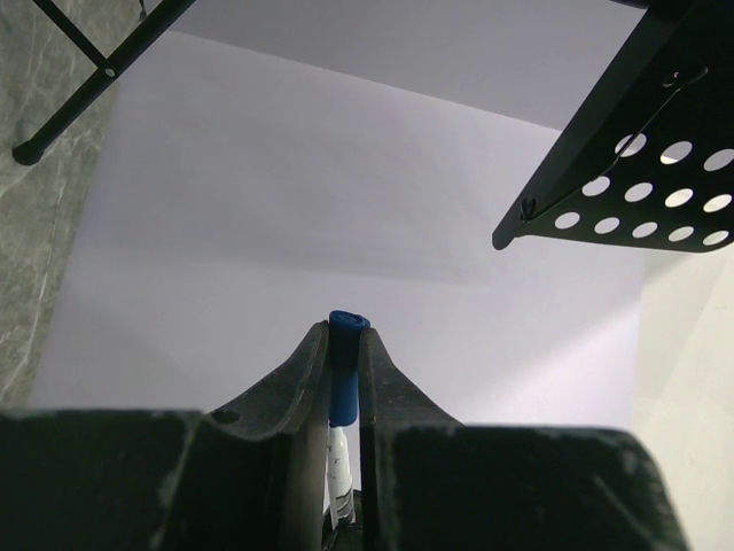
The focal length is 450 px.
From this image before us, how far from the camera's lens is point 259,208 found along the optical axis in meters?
0.644

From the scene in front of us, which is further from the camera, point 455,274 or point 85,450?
point 455,274

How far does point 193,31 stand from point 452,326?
589 millimetres

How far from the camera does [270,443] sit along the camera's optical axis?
0.047m

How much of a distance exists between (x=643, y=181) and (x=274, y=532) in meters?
0.411

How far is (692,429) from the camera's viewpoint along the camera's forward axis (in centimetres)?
81.2

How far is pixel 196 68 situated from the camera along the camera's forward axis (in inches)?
26.08

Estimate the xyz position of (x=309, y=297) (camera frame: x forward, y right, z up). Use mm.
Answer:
(638, -80, -28)

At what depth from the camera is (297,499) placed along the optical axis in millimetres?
65

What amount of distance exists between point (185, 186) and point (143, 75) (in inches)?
7.05

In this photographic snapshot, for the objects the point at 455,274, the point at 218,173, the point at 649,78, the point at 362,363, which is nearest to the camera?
the point at 362,363

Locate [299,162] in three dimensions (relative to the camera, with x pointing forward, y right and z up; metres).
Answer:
(0.670, -0.098, 0.173)

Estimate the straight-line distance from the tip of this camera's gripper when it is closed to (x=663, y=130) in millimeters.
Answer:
313

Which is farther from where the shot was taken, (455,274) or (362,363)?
(455,274)

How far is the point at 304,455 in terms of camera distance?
2.75 inches

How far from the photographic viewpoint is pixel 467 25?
1.945 feet

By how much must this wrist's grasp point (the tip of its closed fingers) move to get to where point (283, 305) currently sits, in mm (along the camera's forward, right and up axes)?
(479, -108, -21)

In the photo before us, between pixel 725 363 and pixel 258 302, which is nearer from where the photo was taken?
pixel 258 302

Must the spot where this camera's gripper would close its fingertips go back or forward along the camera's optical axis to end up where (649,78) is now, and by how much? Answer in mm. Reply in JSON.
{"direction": "forward", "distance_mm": 123}

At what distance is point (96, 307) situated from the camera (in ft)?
1.879

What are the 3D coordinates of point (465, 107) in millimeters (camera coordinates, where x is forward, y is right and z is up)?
(745, 166, 285)

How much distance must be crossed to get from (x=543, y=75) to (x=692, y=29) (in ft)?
1.444

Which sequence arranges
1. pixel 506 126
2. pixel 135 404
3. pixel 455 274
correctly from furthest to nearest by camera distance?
pixel 506 126 > pixel 455 274 > pixel 135 404

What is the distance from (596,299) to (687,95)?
1.650 feet

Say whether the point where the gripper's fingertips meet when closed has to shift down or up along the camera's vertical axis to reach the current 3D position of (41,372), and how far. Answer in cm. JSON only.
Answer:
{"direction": "down", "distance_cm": 9.4}

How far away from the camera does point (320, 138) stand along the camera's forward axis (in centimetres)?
68.4

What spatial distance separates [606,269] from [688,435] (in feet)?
1.165
